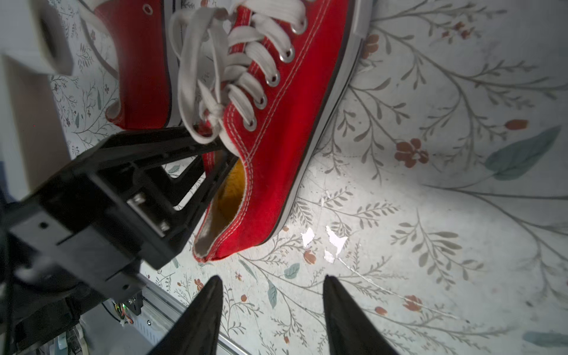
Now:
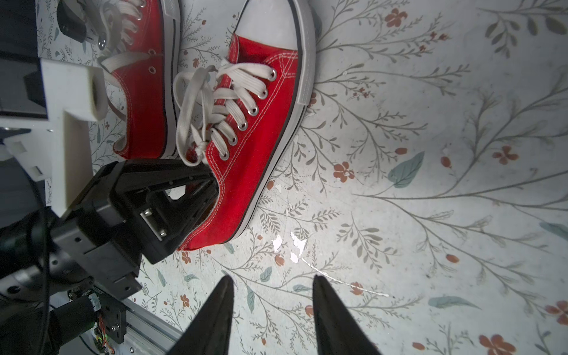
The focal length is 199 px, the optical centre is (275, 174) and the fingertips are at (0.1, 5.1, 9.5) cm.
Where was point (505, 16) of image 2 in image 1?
out of view
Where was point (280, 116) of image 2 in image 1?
[327, 61]
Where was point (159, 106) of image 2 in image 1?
[160, 58]
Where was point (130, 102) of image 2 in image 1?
[121, 53]
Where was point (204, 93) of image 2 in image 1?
[214, 33]
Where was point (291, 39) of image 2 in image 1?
out of view
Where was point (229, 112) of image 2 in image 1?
[252, 59]
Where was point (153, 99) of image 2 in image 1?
[151, 49]
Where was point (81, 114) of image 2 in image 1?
[32, 62]
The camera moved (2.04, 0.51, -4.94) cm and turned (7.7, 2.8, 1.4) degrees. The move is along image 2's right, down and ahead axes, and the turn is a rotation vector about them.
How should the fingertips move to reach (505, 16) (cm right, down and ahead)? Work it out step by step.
In image 1: out of view, so can't triangulate
Depth ≈ 13.7 cm
Right of the camera ≈ 15.9 cm
Down from the camera ≈ -10.1 cm
From the fingertips = (right, down, depth) - fingertips = (15.9, -10.1, 13.7) - (0.1, 5.1, 9.5) = (15.8, -15.2, 4.2) cm
Between the fingers? no
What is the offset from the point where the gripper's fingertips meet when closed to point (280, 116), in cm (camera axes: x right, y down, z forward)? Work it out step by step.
In image 1: (327, 61)
Lens distortion: small
Corrected for the turn = (327, 61) rotated by (-7.7, -2.8, -1.4) degrees = (312, 94)
Disparity in x = 312 - 280 = 32 px
Pixels from centre = 312 - 275 = 37 px
Depth = (focal length * move right - pixels from centre * move ahead) / disparity = (199 * 2.04 - 37 * (-4.94)) / 32 = (405.96 - (-182.78)) / 32 = 588.74 / 32 = 18.4 cm
Right of the camera ≈ 0.5 cm
Down from the camera ≈ -4.9 cm
From the fingertips = (right, down, depth) - fingertips = (0.5, -4.9, 18.4) - (0.1, 5.1, 9.5) = (0.4, -10.0, 8.9) cm
Between the fingers? no
